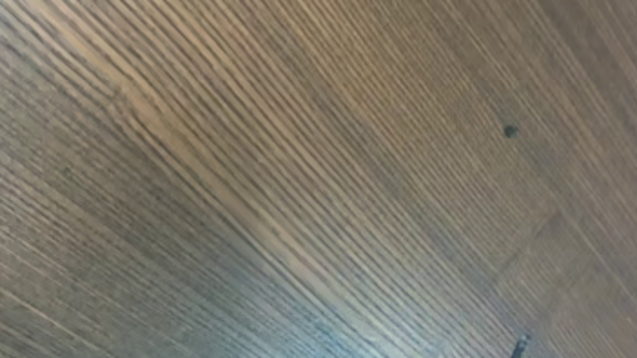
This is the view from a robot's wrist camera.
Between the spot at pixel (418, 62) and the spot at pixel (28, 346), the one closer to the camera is the spot at pixel (28, 346).
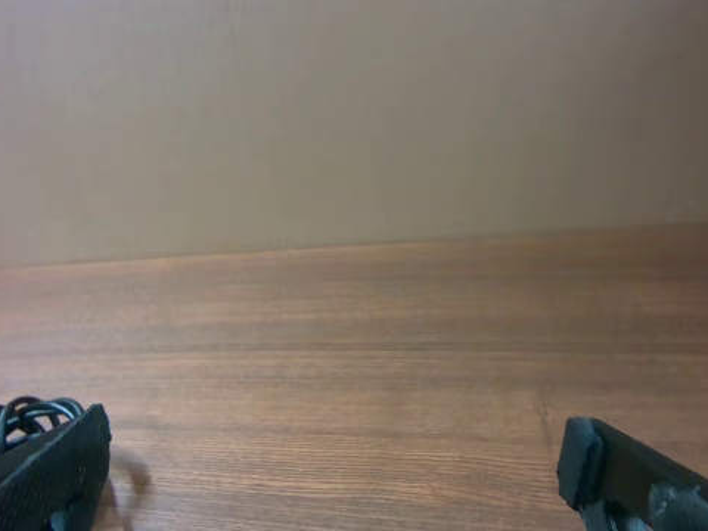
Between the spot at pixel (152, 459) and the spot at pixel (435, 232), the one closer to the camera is the spot at pixel (152, 459).
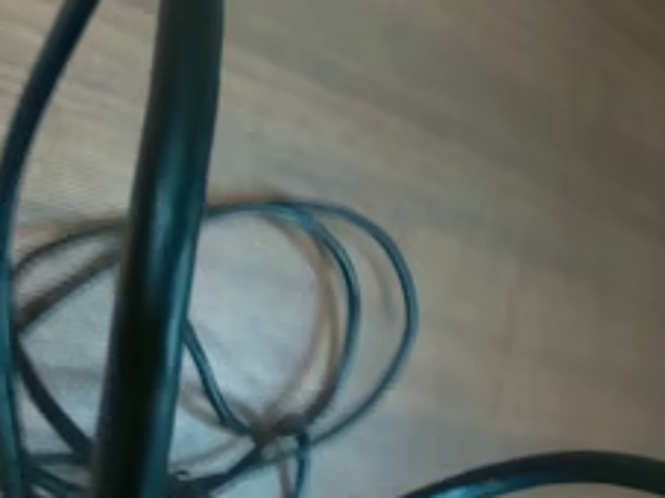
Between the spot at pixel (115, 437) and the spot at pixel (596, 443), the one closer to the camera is the spot at pixel (115, 437).
